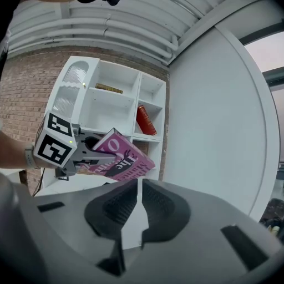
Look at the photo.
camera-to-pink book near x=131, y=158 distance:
267 mm
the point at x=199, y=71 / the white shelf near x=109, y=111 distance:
1128 mm
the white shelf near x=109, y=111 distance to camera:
804 mm
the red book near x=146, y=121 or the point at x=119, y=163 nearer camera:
The point at x=119, y=163
